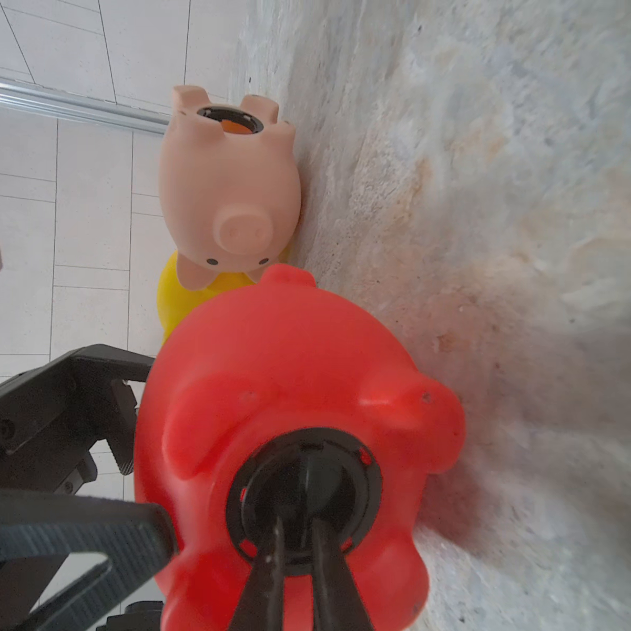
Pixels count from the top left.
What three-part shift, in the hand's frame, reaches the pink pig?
left by 4.4 cm / up by 6.0 cm / forward by 17.1 cm
